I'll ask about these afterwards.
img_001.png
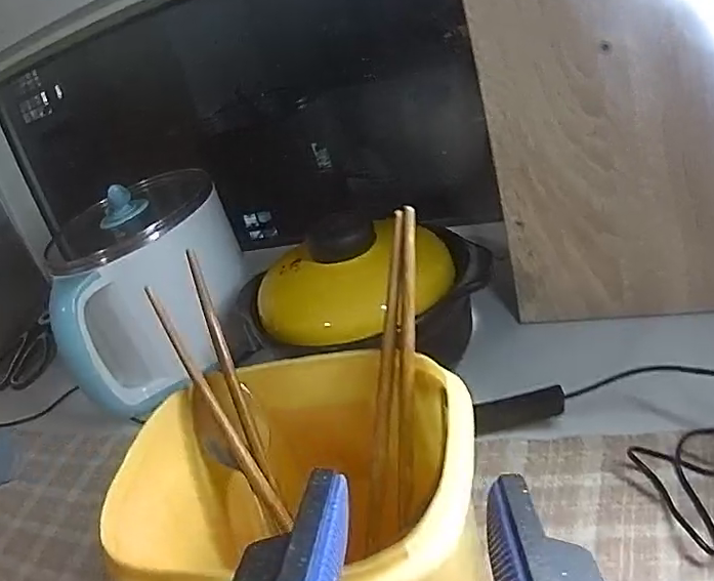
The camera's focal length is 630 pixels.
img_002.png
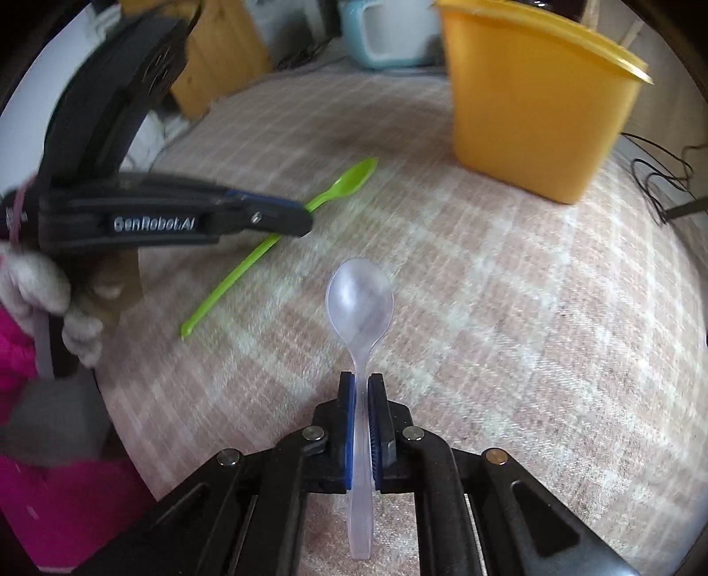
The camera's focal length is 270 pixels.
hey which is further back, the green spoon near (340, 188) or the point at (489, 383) The green spoon near (340, 188)
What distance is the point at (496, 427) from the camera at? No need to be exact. Around 11 centimeters
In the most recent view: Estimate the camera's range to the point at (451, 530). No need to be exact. Around 4 centimeters
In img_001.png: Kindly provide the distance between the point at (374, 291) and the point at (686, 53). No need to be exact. Around 26 centimeters
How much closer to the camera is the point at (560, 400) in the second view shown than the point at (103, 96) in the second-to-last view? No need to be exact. 54 centimeters
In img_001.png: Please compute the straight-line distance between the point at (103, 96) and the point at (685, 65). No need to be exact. Around 58 centimeters
